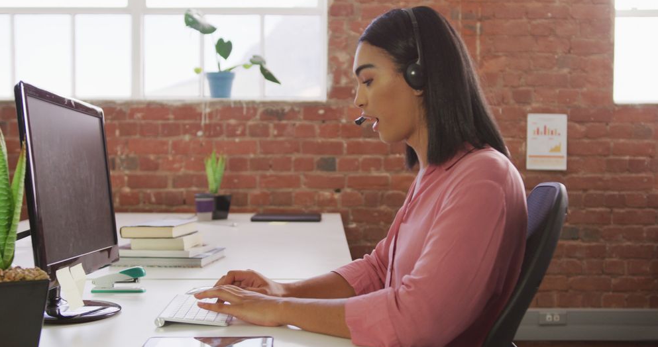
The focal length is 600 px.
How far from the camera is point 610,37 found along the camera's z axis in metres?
3.24

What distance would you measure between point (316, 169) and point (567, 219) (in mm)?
1416

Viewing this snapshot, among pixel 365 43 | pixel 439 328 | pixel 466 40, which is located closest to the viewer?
pixel 439 328

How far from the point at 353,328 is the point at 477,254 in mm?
253

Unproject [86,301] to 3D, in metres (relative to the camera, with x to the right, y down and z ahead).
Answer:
(-0.53, 0.28, 1.29)

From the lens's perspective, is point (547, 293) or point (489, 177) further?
point (547, 293)

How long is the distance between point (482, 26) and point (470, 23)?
68 millimetres

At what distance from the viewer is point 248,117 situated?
3.27 meters

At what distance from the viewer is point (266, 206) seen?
3297mm

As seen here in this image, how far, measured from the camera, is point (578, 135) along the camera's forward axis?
327cm

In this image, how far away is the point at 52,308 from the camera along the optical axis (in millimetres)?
1168

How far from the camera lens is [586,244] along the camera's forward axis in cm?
330

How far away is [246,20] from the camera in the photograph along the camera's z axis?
11.2 feet

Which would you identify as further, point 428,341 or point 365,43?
point 365,43

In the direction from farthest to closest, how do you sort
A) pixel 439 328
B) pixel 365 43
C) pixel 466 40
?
pixel 466 40
pixel 365 43
pixel 439 328

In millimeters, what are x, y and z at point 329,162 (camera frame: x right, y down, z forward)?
(0, -61, 3295)

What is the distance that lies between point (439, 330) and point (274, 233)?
4.90 ft

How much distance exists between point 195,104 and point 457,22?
150 cm

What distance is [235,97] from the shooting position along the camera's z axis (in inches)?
133

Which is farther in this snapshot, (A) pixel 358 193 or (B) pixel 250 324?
(A) pixel 358 193

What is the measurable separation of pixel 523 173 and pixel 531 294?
7.58ft

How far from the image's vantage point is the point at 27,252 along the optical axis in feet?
6.34

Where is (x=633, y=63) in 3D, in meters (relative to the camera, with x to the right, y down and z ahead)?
(1.72, -0.62, 3.39)
